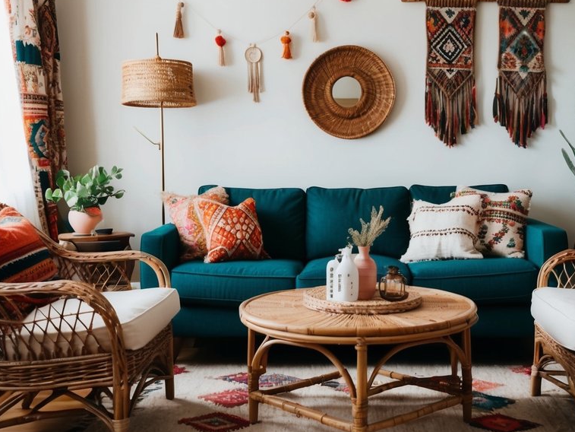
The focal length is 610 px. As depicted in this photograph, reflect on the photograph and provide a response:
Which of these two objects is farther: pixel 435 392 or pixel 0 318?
pixel 435 392

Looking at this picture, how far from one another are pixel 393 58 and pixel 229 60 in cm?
105

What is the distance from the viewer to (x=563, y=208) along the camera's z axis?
3812mm

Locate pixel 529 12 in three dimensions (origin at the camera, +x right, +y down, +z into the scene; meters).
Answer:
(1.53, -1.29, 3.74)

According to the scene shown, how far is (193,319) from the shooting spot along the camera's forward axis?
3.07 meters

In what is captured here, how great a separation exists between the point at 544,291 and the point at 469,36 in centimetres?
202

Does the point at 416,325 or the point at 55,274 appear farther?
the point at 55,274

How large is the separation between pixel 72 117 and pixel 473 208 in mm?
2604

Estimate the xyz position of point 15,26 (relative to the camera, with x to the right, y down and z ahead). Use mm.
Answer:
(-1482, -1042, 3517)

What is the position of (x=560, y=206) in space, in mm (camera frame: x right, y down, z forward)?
(1772, -61, 3816)

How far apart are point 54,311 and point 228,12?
7.93 feet

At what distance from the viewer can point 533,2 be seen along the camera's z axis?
3.72 m

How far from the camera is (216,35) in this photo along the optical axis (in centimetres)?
396

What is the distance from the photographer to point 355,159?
392 cm

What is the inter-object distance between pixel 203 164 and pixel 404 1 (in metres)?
1.65

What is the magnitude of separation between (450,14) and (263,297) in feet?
7.71

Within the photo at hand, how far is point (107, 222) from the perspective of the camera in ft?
13.6

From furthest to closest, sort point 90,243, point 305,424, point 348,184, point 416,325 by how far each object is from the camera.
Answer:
1. point 348,184
2. point 90,243
3. point 305,424
4. point 416,325

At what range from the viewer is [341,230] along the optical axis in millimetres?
3554

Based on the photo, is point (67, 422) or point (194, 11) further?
point (194, 11)

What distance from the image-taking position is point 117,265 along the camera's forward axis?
9.35 feet

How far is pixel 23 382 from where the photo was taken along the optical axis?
2102 millimetres

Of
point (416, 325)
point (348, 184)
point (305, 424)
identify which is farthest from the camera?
point (348, 184)
